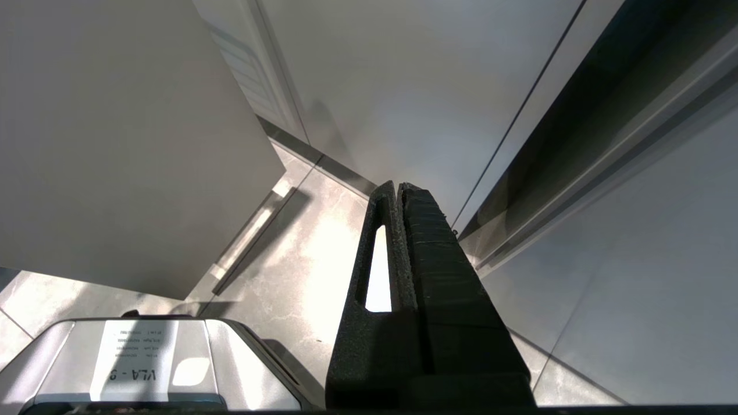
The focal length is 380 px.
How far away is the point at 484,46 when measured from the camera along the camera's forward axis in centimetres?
30.6

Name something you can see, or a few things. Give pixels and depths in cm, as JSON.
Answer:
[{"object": "floor", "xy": [299, 261], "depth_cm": 77.8}]

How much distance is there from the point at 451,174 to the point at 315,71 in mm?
229

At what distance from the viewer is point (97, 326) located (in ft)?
1.64

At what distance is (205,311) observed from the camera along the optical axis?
0.76 meters

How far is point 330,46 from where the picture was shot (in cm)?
42.6

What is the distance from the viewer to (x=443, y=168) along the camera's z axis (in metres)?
0.52

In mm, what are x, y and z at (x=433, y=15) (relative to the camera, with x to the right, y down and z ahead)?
(53, -158, 308)

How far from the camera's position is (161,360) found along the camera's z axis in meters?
0.48

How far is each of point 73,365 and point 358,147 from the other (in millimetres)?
500

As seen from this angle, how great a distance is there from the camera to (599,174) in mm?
279

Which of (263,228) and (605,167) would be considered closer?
(605,167)

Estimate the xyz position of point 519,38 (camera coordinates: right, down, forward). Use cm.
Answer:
(11.4, -12.8, 28.2)

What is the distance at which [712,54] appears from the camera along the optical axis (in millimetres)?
168

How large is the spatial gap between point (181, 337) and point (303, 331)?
28.0 centimetres

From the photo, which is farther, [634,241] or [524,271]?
[524,271]

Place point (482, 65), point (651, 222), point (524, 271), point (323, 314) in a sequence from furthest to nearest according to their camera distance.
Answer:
point (323, 314), point (524, 271), point (482, 65), point (651, 222)

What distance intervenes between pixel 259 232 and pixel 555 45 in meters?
0.67
